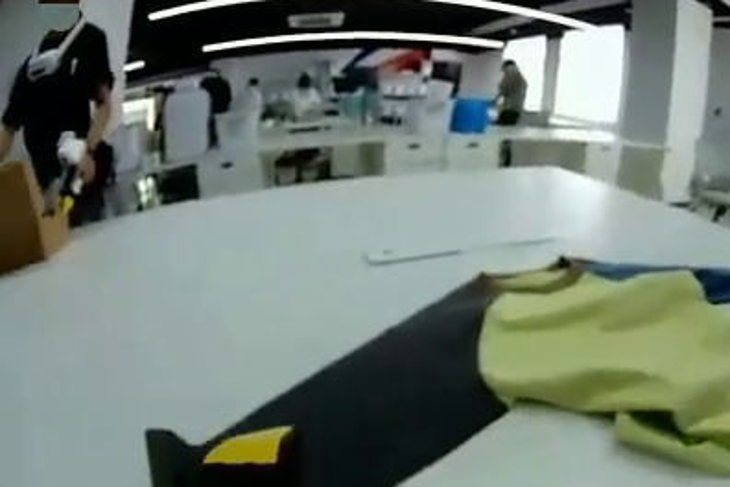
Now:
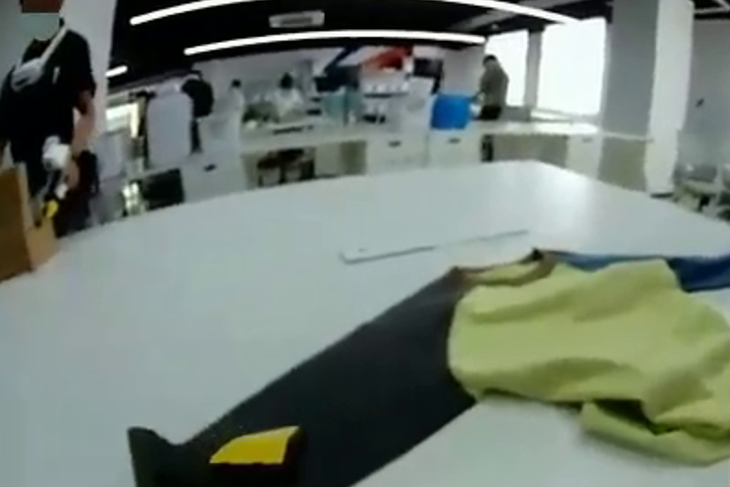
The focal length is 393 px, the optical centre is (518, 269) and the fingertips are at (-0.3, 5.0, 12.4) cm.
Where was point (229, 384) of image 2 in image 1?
[250, 385]
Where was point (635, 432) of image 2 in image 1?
[666, 443]
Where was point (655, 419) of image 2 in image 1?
[686, 431]
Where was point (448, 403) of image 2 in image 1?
[480, 410]
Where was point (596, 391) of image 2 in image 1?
[629, 402]
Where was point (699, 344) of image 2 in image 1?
[728, 356]
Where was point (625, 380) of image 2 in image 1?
[657, 391]
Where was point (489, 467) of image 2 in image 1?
[522, 476]
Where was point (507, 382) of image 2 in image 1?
[540, 391]
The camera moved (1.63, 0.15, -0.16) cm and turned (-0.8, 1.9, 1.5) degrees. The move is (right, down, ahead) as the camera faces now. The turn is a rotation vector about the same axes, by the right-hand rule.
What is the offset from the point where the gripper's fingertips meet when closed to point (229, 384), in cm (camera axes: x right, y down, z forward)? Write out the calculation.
In image 1: (250, 385)
Lens distortion: too large to triangulate
Estimated depth ≈ 24.6 cm
Right of the camera ≈ -23.6 cm
Down from the camera ≈ 9.4 cm
Offset = (right, down, depth) - fingertips = (-23.6, 9.4, 24.6) - (-0.3, 5.0, 12.4) = (-23.3, 4.4, 12.2) cm
Is that point where the fingertips would close? no
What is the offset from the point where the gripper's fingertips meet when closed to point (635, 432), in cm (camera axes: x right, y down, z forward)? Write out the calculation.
In image 1: (666, 443)
Lens distortion: too large to triangulate
Estimated depth ≈ 23.7 cm
Right of the camera ≈ 7.8 cm
Down from the camera ≈ 10.8 cm
Offset = (right, down, depth) - fingertips = (7.8, 10.8, 23.7) - (-0.3, 5.0, 12.4) = (8.1, 5.8, 11.3) cm
Is that point where the fingertips would close? no
